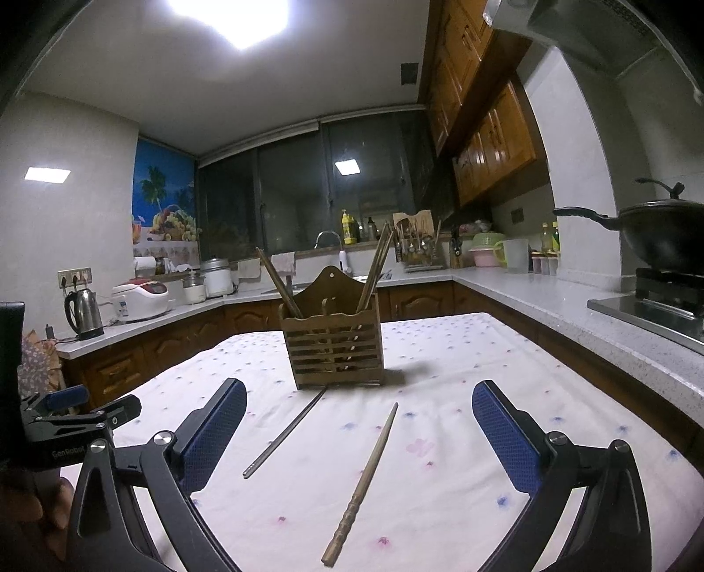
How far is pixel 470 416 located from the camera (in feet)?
0.884

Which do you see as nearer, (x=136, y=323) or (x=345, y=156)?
(x=136, y=323)

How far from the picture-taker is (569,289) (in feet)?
1.963

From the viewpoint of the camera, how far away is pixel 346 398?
364 millimetres

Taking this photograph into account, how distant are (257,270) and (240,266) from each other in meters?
0.164

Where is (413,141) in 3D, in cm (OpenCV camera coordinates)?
(46.3, -135.2, 195.7)

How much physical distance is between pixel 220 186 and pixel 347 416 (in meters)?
2.659

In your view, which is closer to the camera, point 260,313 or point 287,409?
point 287,409

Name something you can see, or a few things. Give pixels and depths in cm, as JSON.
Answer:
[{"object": "metal chopstick", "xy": [284, 434], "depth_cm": 28.6}, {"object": "desk", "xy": [462, 506], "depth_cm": 15.1}, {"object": "wooden chopstick", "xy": [362, 486], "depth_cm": 19.5}, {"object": "wooden utensil holder", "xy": [332, 348], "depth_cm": 39.5}]

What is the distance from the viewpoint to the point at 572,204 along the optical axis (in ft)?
2.089

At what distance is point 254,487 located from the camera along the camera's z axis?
0.638 feet

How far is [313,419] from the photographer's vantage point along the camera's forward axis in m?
0.315

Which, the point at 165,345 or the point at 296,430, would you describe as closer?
the point at 296,430

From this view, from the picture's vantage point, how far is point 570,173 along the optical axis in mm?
600

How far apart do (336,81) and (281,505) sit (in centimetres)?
223.6

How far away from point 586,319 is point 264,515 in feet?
1.751

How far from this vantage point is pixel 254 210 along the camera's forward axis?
223.3cm

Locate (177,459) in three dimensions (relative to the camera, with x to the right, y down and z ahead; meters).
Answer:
(-0.052, 0.045, 0.055)
